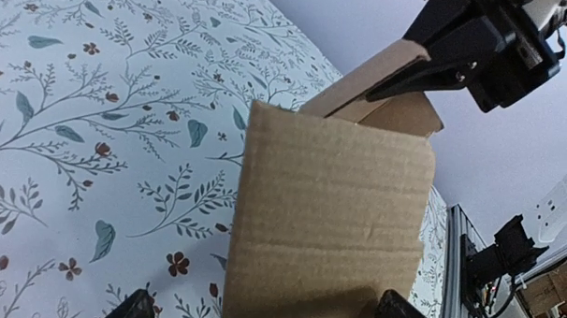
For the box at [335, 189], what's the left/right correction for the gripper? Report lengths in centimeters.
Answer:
right: 1.9 centimetres
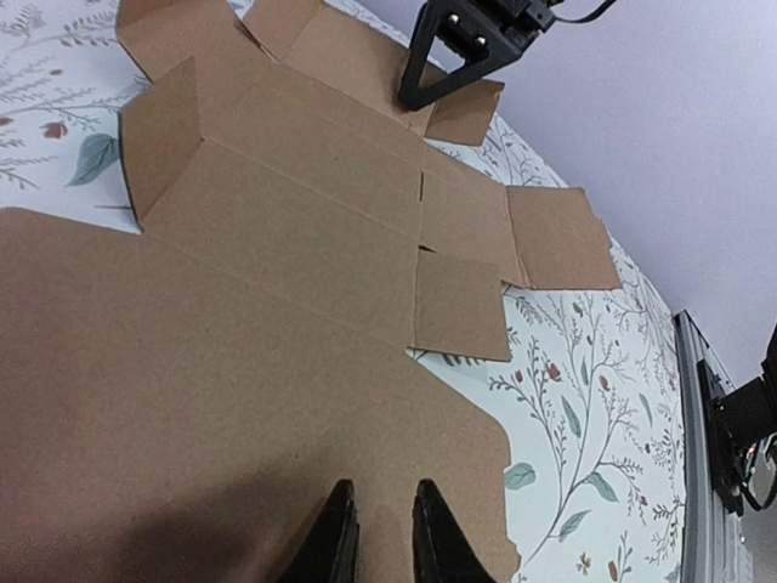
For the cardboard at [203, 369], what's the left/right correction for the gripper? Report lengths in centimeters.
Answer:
left: 5.0 centimetres
